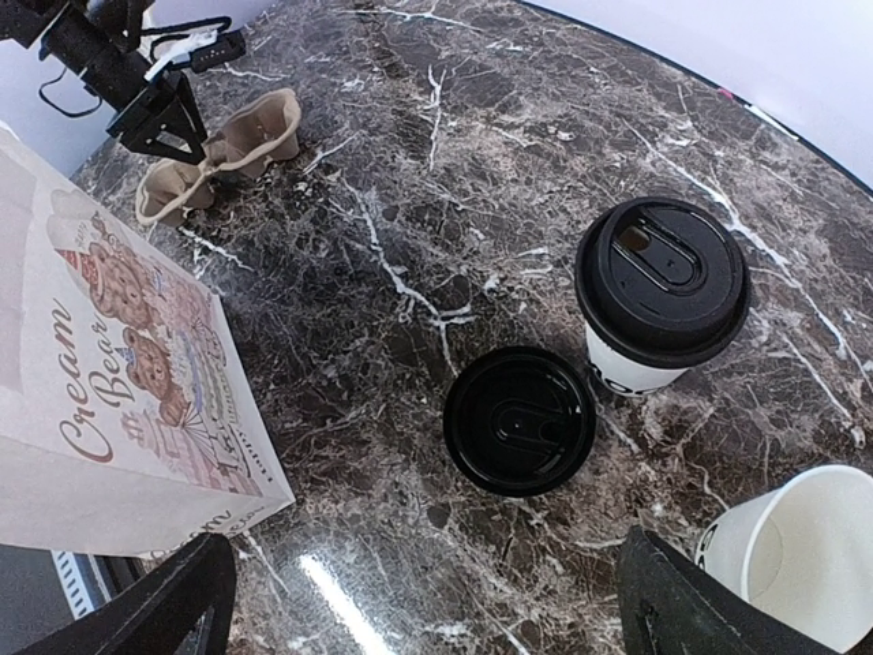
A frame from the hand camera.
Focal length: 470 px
[INFO] estimated width of the black lid seen at <520, 422> (meters): 0.087
[INFO] lens-to-black lid seen at <520, 422> distance (meters): 0.277
[INFO] the white cup seen at <793, 549>–the black lid seen at <520, 422> distance (meters): 0.201
